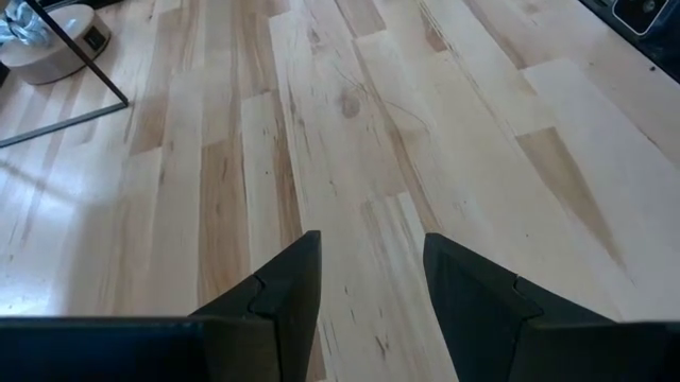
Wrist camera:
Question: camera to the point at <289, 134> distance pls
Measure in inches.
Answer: 12.9

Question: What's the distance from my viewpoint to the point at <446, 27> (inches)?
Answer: 14.2

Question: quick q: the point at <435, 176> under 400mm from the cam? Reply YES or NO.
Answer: YES

